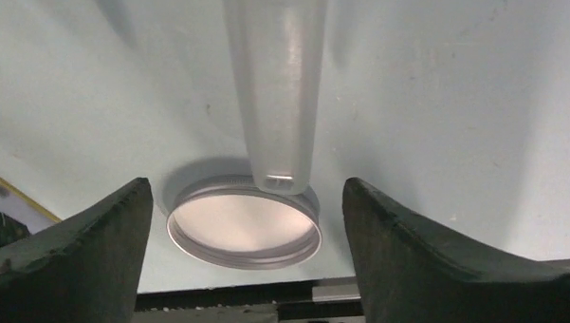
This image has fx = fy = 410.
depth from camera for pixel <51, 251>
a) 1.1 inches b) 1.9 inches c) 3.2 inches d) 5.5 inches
c
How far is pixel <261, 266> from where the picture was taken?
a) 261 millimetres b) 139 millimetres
a
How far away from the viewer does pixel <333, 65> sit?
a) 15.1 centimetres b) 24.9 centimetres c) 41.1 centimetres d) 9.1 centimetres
a
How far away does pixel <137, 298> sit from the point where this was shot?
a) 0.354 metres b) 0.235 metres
a
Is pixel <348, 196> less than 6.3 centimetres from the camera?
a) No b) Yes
a
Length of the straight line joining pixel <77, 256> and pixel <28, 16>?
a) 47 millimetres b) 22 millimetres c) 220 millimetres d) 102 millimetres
d
